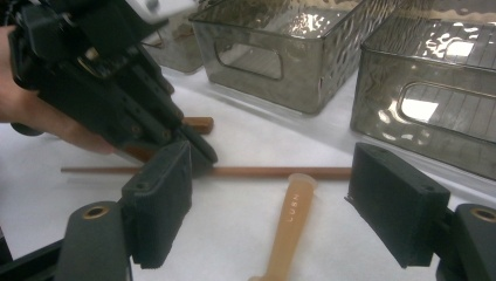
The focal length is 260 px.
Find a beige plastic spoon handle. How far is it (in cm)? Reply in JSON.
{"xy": [298, 197], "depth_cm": 17.8}
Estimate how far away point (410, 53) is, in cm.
28.9
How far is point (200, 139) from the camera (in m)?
0.204
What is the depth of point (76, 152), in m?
0.260
